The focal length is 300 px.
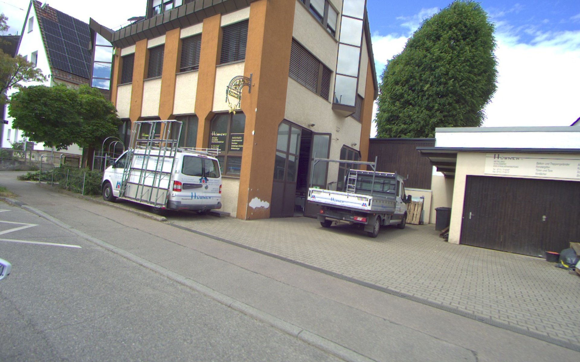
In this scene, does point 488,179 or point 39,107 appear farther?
point 39,107

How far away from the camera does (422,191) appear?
17063 millimetres

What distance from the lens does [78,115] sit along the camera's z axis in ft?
40.8

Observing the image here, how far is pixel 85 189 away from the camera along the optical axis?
11.0 m

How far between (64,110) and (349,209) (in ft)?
38.5

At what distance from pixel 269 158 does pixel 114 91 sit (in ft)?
33.9

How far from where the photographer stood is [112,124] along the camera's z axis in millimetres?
14639

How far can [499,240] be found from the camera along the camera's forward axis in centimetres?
1029

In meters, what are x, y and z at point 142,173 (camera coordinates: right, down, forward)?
(-4.60, -0.47, 9.19)

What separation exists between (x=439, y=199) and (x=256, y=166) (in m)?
11.7

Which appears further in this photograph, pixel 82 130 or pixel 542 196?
pixel 82 130

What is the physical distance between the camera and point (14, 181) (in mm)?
13455

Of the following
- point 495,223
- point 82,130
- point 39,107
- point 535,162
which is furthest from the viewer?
point 82,130

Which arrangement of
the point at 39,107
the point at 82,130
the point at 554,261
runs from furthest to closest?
the point at 82,130 → the point at 39,107 → the point at 554,261

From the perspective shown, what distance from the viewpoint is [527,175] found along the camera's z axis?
32.2ft

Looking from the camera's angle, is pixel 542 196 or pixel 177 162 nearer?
pixel 177 162

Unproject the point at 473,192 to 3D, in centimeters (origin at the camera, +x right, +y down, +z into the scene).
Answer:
(659, 10, 1078)

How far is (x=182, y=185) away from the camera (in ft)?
27.7

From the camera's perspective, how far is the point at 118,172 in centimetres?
1003

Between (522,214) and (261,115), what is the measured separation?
369 inches

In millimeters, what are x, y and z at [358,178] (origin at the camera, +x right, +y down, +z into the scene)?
(2692, -413, 12011)

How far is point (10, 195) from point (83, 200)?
1.89 meters

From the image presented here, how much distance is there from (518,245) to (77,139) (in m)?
16.9
